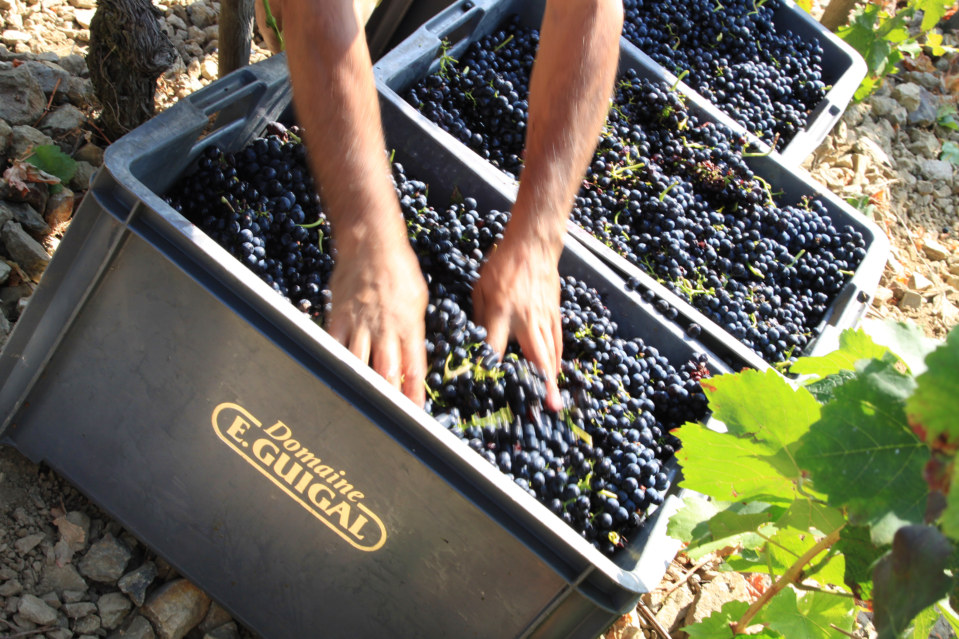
**Looking at this photo, what's the depth of the crate handle near [223, 96]?**
93.6cm

**I need the actual distance from the green vine leaf near [869, 449] to the gold lettering on crate near [300, 476], not the on-screen one.**
50.3cm

**How long is the gold lettering on crate, measured along its longest visible side?**
20.7cm

